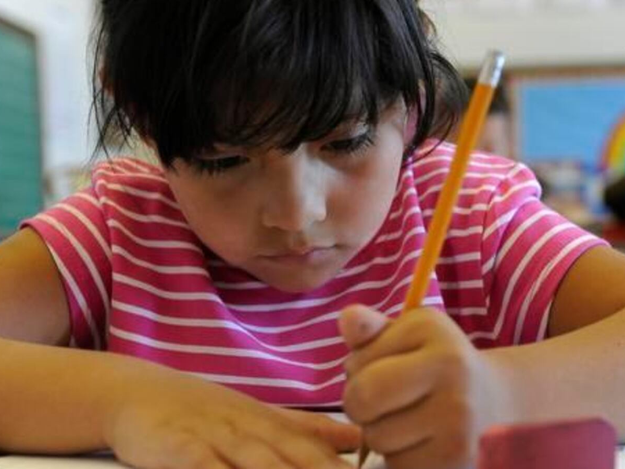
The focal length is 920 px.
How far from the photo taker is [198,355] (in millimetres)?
656

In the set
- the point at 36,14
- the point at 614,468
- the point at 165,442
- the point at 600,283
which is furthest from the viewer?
the point at 36,14

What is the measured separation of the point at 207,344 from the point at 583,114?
3469 mm

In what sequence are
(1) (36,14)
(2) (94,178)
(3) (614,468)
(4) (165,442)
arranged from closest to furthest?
(3) (614,468) → (4) (165,442) → (2) (94,178) → (1) (36,14)

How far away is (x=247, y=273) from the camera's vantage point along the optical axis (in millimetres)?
689

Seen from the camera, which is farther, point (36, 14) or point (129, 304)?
point (36, 14)

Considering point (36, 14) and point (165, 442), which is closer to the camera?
point (165, 442)

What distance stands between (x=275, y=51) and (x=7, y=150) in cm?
233

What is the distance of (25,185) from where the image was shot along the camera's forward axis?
9.10 feet

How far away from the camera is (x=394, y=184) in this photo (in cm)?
61

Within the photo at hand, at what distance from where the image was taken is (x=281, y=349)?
670 millimetres

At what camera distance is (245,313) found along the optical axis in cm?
69

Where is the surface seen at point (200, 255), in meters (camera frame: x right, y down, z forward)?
(-0.08, 0.02, 0.69)

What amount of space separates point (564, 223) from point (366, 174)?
17 centimetres

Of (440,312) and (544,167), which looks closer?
(440,312)

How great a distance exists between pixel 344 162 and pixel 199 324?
181mm

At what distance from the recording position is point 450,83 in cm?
64

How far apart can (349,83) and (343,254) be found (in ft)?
0.47

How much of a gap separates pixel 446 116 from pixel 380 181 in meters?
0.11

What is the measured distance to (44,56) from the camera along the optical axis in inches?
112

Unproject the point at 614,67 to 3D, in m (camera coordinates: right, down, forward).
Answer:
(1.24, -0.69, 3.78)

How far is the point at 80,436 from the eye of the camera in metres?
0.48

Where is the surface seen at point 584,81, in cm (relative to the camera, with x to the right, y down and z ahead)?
(113, -64, 381)
